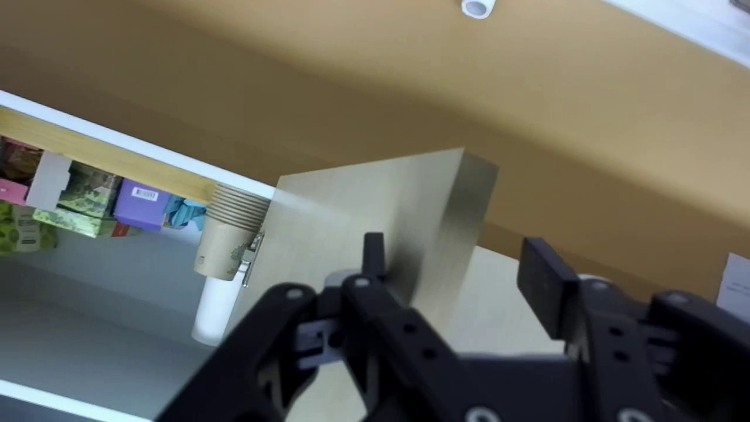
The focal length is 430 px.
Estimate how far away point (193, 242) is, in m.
0.767
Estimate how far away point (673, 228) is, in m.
0.963
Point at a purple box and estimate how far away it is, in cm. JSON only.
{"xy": [142, 200], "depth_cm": 63.4}
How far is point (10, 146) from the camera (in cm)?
57.8
